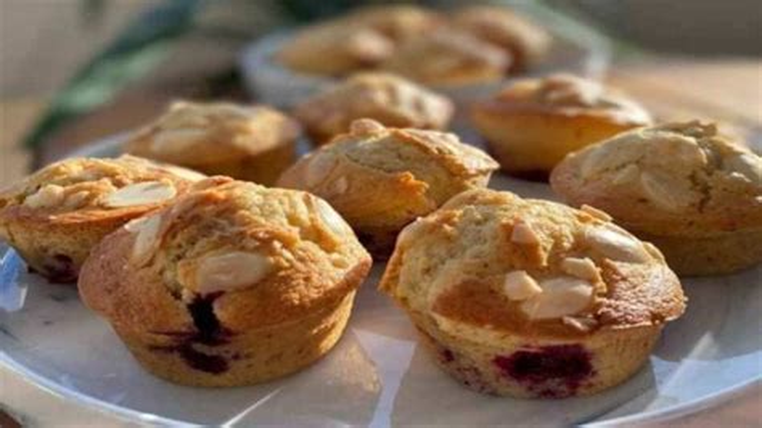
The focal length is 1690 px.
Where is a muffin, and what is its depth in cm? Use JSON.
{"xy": [531, 293], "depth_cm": 38.5}
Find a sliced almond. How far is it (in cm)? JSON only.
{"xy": [230, 272], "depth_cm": 39.5}
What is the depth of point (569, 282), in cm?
39.1
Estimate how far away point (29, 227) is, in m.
0.443
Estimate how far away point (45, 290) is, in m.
0.450
